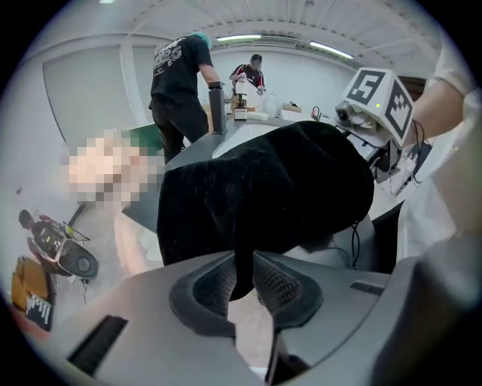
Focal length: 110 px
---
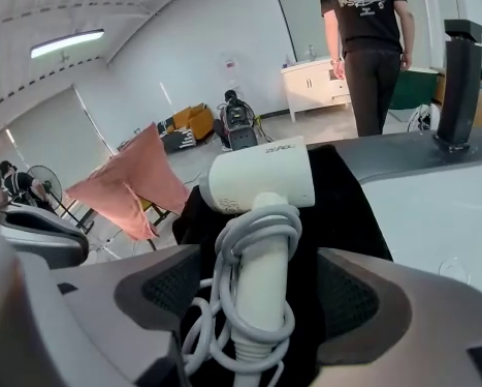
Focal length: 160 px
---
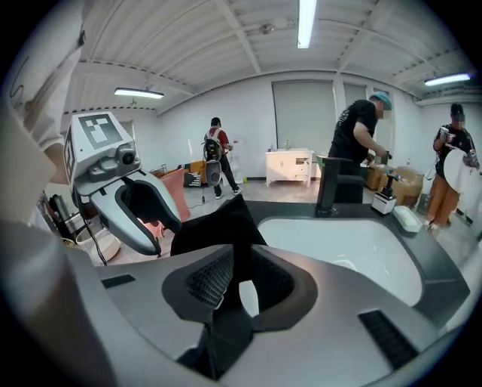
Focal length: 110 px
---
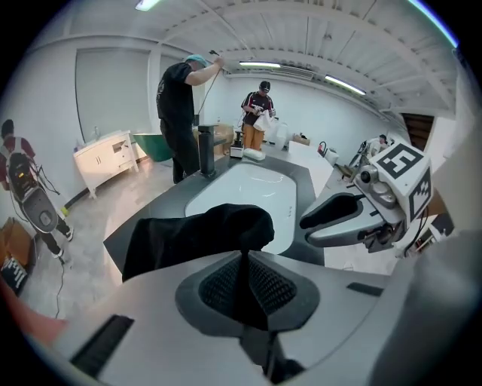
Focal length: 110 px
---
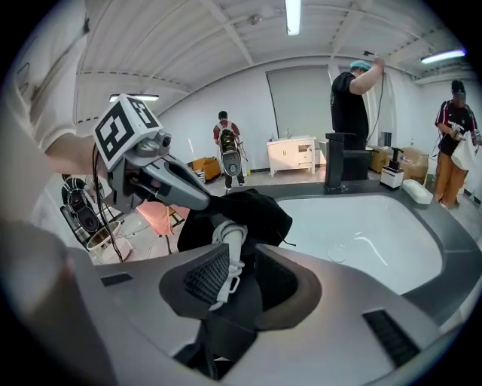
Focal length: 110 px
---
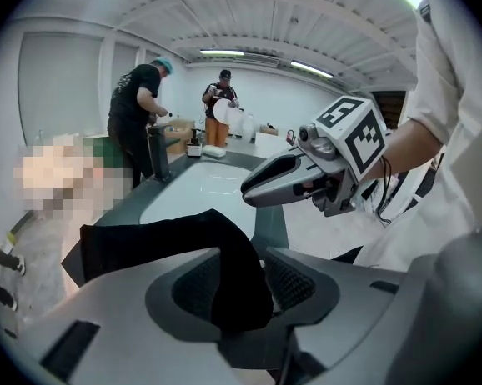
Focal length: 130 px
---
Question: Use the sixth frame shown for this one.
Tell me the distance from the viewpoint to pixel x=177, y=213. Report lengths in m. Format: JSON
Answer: {"estimate_m": 0.32}

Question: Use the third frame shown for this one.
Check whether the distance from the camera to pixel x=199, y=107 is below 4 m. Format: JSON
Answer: {"estimate": true}

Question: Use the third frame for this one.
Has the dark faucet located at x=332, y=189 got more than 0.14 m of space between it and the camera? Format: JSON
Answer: {"estimate": true}

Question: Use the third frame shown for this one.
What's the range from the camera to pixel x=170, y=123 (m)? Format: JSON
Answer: {"estimate_m": 3.37}

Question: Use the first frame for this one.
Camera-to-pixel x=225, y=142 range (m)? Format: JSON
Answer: {"estimate_m": 0.35}

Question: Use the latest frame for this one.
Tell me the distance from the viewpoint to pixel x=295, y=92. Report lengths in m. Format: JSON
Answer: {"estimate_m": 3.31}

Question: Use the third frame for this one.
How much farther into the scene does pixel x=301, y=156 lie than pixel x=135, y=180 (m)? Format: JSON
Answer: {"estimate_m": 2.01}

